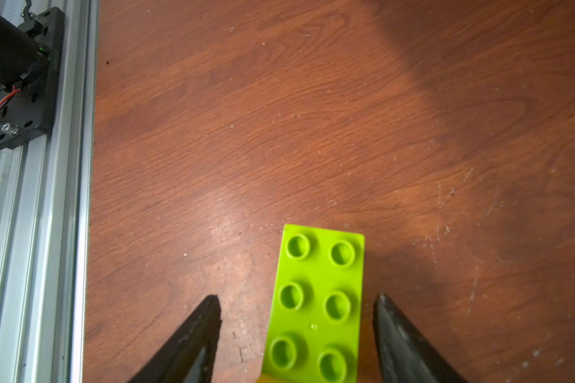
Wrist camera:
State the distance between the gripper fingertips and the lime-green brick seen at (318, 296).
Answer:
1.8 cm.
